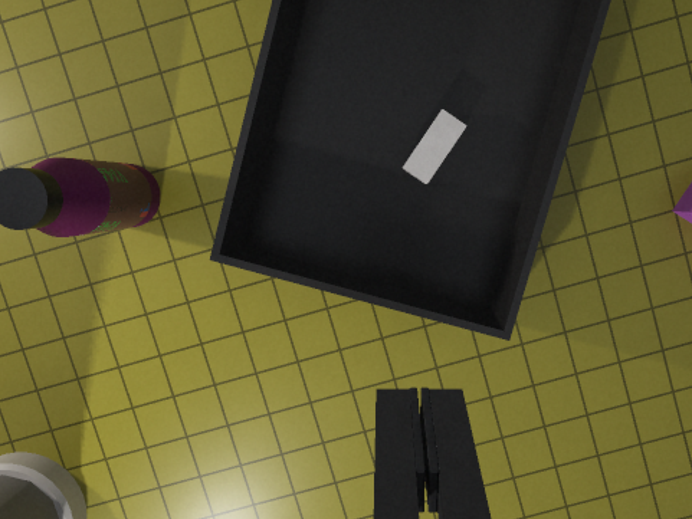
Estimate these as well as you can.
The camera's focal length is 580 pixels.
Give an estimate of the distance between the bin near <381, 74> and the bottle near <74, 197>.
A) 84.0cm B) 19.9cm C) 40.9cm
B)
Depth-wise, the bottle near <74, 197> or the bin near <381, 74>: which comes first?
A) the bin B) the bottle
B)
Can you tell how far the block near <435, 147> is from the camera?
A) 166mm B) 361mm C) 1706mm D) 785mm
B)
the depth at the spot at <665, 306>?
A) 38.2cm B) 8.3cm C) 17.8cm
A)
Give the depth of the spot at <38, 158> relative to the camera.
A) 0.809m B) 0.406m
B)
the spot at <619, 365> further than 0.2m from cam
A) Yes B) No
A)
